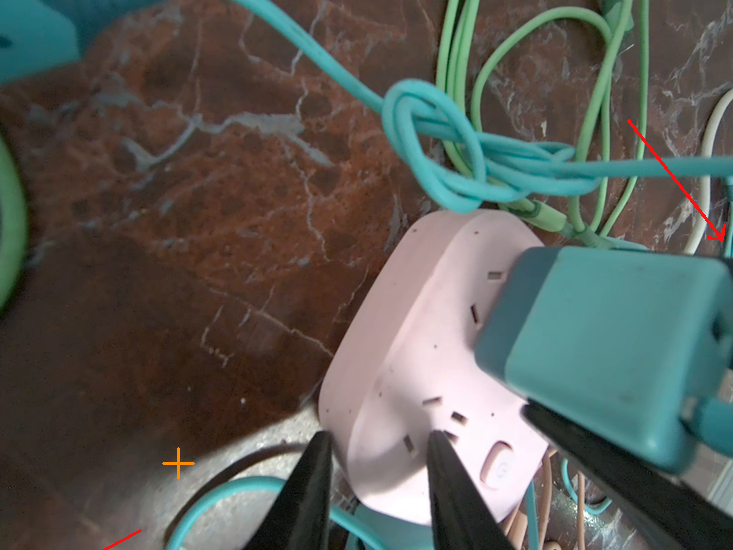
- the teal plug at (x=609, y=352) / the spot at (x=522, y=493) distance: 8.9 cm.
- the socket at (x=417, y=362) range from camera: 8.9 cm.
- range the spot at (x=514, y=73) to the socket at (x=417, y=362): 12.4 cm.
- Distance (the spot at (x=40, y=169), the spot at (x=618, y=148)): 24.9 cm.
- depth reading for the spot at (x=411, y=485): 9.4 cm.
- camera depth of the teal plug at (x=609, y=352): 6.3 cm.
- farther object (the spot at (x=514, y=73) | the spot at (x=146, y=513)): The spot at (x=514, y=73).
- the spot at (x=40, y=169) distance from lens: 7.1 cm.
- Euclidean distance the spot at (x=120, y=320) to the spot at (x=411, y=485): 9.2 cm.
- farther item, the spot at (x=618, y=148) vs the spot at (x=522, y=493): The spot at (x=618, y=148).
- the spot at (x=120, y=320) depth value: 8.2 cm.
